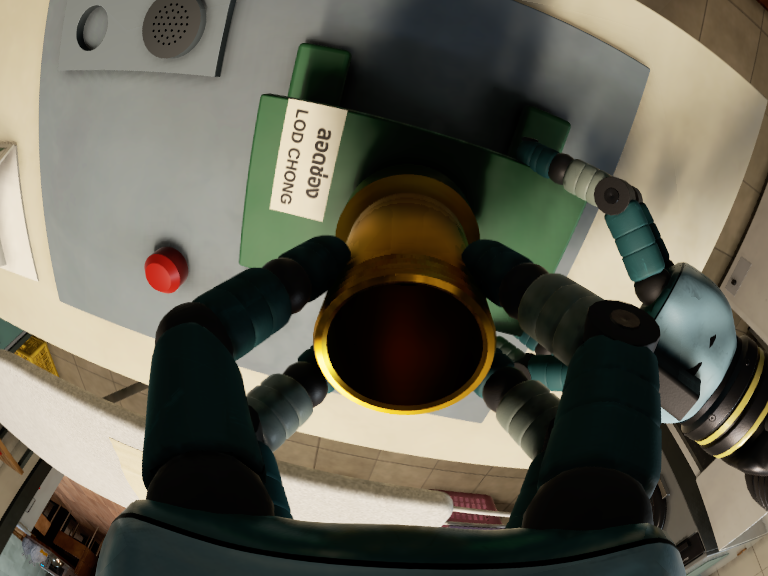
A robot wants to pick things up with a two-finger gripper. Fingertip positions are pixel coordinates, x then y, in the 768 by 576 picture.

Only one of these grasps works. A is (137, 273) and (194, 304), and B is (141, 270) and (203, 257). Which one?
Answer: B

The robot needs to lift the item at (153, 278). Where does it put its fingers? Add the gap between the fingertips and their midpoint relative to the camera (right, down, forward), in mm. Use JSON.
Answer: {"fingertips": [[150, 241], [191, 290]], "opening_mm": 63, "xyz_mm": [-205, -21, 326]}

